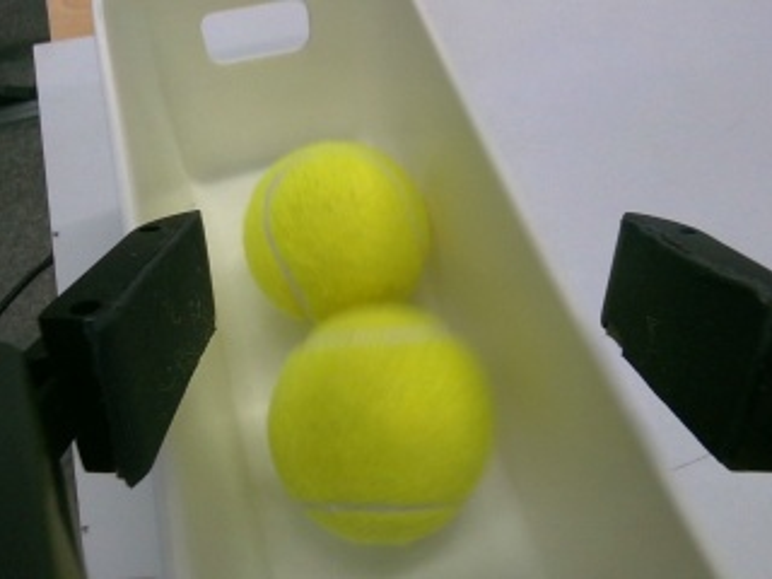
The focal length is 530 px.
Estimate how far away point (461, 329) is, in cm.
19.0
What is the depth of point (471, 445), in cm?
14.5
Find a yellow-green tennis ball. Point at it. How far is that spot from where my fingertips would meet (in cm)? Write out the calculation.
Where the fingertips would meet: at (399, 266), depth ≈ 10.8 cm
Yellow-green tennis ball: at (382, 408), depth ≈ 13.9 cm
Forward = object depth - fingertip depth = 13.9 - 10.8 = 3.1 cm
Right of the fingertips ≈ -0.3 cm
Down from the fingertips ≈ 3.6 cm
Distance = √(forward² + right² + down²) = √(3.1² + (-0.3)² + 3.6²) = 4.8 cm
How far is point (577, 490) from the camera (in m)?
0.139
